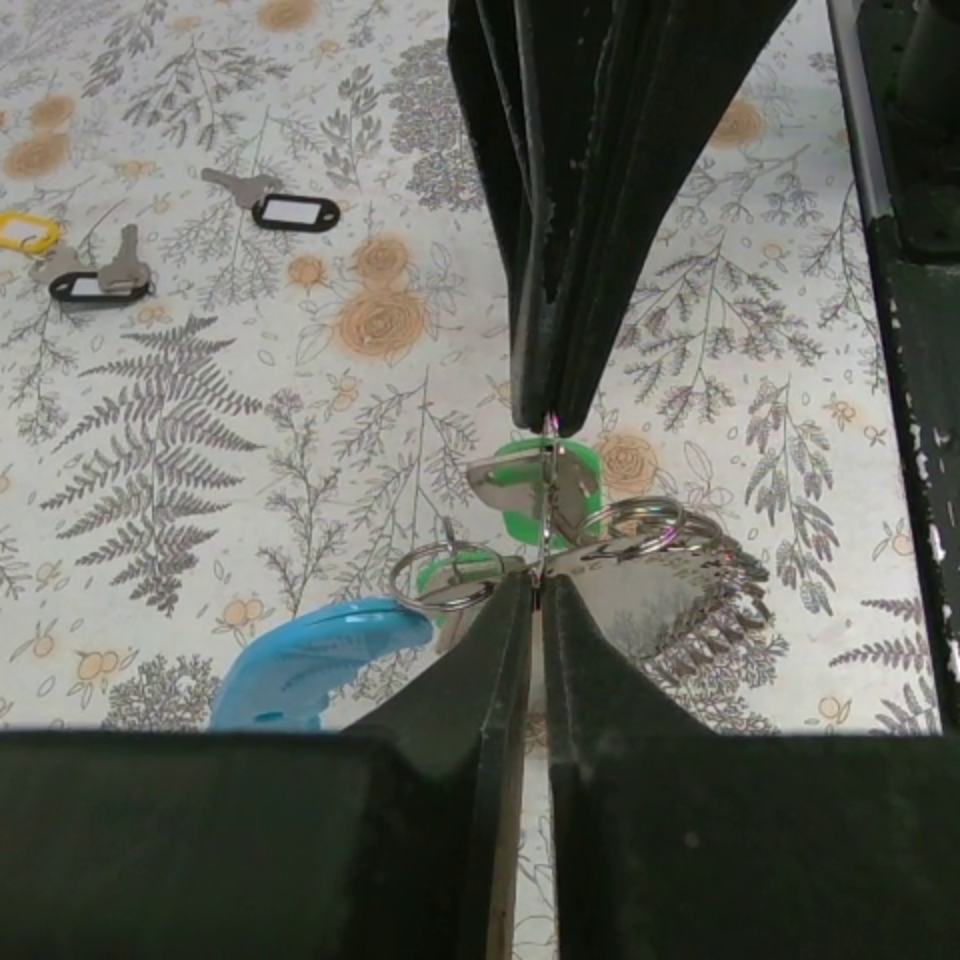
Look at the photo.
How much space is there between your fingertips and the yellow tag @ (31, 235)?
Around 42.1 cm
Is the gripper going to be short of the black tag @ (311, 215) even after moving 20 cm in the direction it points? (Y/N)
Y
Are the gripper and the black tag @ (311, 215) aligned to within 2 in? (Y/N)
N
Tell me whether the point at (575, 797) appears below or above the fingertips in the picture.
Below
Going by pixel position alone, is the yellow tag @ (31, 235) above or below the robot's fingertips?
Above
